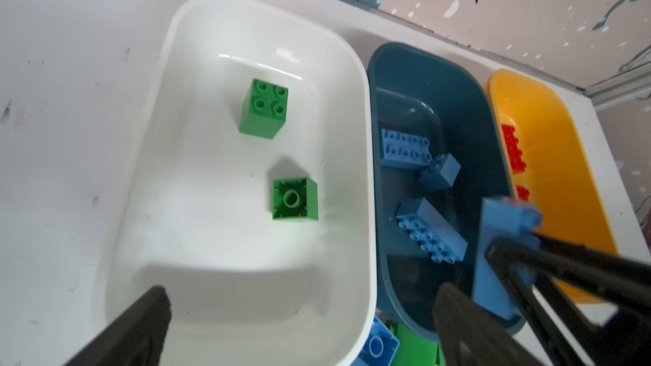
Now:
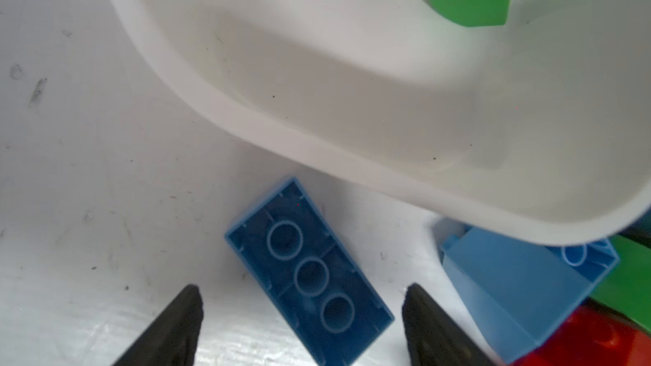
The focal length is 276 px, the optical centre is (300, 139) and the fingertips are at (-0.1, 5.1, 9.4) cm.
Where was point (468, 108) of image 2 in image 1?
[309, 273]
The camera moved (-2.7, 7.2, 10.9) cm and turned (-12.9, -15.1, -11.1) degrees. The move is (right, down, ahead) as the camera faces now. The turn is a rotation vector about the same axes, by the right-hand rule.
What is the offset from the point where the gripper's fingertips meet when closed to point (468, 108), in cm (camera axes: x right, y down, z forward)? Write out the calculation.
In image 1: (309, 273)
Lens distortion: small
With the camera's turn undone = (309, 273) rotated by (12.9, 15.1, 11.1) degrees = (361, 212)
Parallax in x = 361 - 468 = -107 px
Pixels from centre = 361 - 300 = 61 px
Depth = (focal length · move right - pixels from centre · move ahead) / parallax = (276 · (-2.7) - 61 · 10.9) / (-107) = (-745.2 - 664.9) / (-107) = -1410.1 / (-107) = 13.2 cm
Right of the camera = (x - centre x) · depth / focal length = (468 - 300) · 13.2 / 276 = 8.0 cm
Down from the camera = (y - centre y) · depth / focal length = (108 - 139) · 13.2 / 276 = -1.5 cm
From the fingertips = (right, down, depth) - fingertips = (8.0, -1.5, 13.2) - (-0.1, 5.1, 9.4) = (8.1, -6.6, 3.8) cm
If I closed now, would that point be between the fingertips? no
